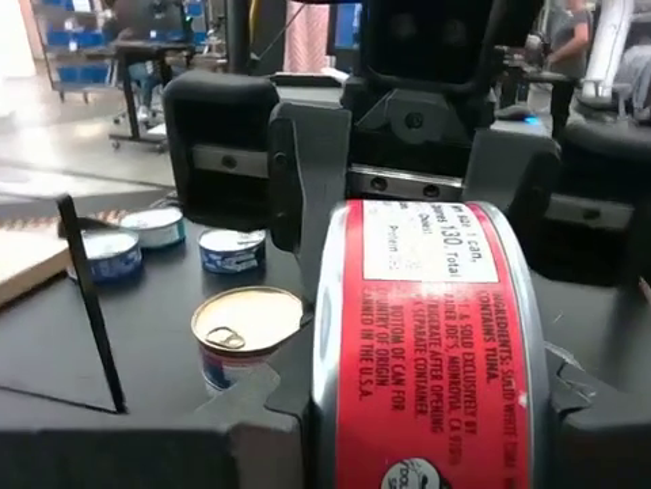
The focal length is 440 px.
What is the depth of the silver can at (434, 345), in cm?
6.6
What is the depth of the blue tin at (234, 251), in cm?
54.2
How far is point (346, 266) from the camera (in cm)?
7.2
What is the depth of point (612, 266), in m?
0.171
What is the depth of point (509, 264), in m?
0.073
